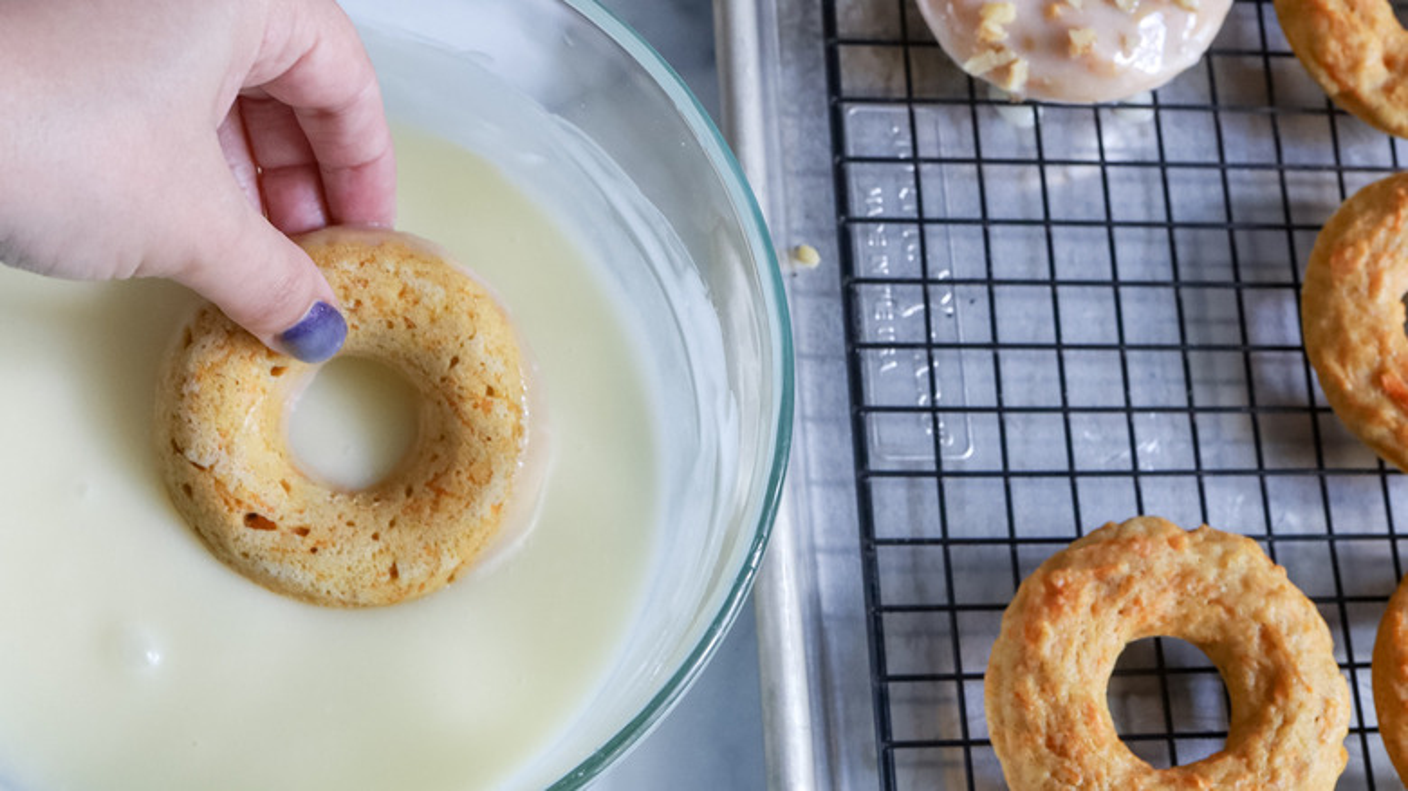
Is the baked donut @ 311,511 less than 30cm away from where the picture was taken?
no
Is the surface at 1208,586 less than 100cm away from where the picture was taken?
yes
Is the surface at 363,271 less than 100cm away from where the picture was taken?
yes
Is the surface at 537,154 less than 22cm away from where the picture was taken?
no
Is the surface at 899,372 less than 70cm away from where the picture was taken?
yes
